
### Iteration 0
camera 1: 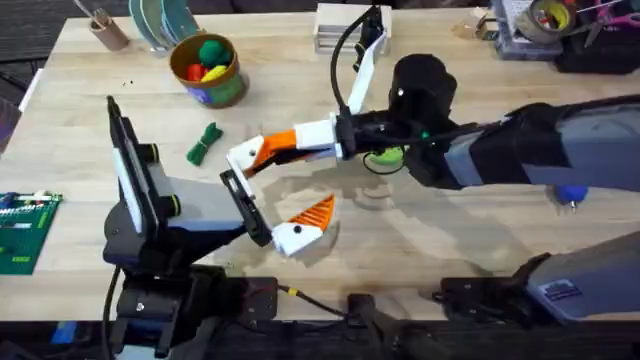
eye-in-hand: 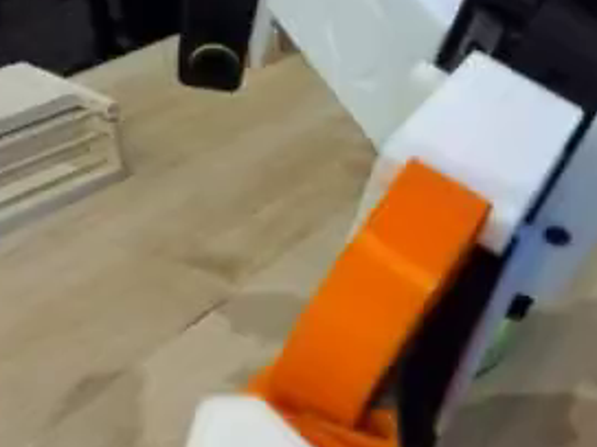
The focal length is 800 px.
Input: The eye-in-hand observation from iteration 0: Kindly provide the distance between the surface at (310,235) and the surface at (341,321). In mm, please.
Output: 361 mm

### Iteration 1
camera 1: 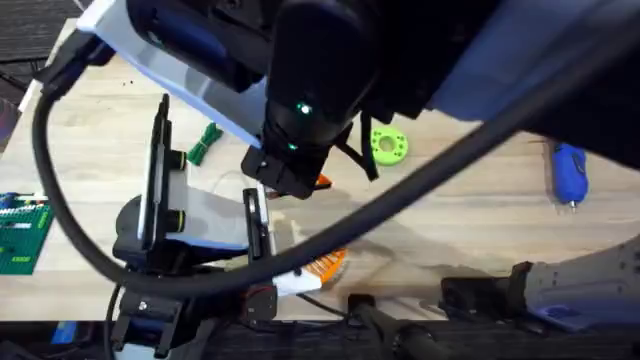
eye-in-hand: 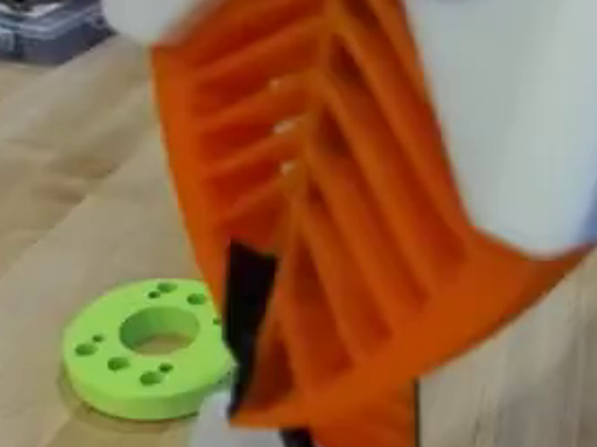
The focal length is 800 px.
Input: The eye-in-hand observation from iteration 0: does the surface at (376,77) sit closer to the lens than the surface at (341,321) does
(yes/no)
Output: no
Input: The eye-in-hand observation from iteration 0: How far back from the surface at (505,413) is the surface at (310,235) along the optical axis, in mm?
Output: 138 mm
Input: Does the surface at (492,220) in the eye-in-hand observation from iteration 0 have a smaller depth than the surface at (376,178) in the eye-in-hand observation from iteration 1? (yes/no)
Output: no
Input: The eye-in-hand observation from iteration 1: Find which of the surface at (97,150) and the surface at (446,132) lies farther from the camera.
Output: the surface at (97,150)
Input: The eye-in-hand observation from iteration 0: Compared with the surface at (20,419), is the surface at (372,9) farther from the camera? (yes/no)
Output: no
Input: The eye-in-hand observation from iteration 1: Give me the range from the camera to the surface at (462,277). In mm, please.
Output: 106 mm
